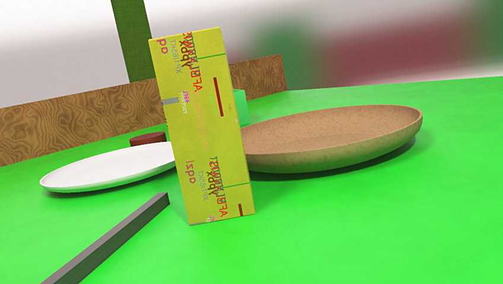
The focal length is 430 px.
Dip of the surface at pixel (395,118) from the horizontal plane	48 deg
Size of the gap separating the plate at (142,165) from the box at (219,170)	116 mm
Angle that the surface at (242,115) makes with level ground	90 deg
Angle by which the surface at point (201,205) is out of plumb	0 deg
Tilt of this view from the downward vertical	79 deg
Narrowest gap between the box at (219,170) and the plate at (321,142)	17 mm
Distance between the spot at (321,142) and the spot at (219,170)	232 mm
